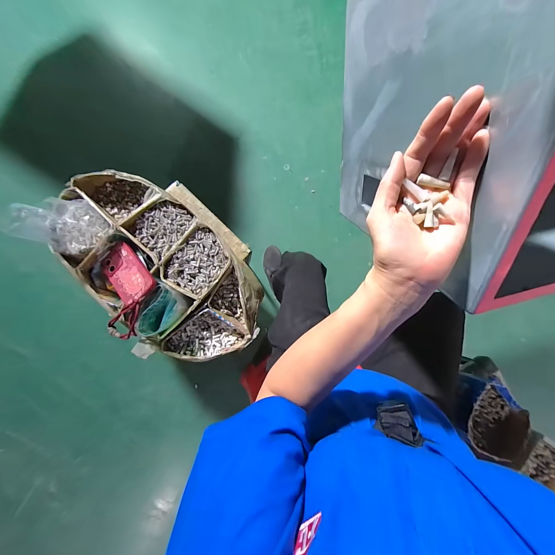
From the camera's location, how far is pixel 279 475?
0.207 metres

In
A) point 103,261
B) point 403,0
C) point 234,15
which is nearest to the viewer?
point 403,0

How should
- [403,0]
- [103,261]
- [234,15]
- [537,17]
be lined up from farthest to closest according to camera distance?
[234,15], [103,261], [403,0], [537,17]

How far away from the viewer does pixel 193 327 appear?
0.596 metres

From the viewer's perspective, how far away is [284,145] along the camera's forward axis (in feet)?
3.747

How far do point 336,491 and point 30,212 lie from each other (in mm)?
701

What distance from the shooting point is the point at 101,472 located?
1008mm

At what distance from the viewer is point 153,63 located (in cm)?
132.4

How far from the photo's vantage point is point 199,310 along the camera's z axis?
22.37 inches

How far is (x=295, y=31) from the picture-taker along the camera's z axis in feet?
3.968

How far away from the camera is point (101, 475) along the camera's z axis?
1.007 meters

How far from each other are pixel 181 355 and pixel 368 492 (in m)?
0.488

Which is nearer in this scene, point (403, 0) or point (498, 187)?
point (498, 187)

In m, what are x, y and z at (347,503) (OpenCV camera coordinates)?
(0.052, 0.168, 0.179)

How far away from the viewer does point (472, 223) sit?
221 mm

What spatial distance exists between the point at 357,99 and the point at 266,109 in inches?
41.04

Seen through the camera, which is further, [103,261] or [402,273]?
[103,261]

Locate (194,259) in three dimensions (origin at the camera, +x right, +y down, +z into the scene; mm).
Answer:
(-201, -43, 581)

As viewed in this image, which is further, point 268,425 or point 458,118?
point 268,425

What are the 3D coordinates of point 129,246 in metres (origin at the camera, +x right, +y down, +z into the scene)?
(-0.351, -0.073, 0.568)

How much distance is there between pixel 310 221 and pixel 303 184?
0.181 metres

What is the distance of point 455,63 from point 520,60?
0.058m

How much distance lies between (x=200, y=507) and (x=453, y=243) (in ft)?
1.048
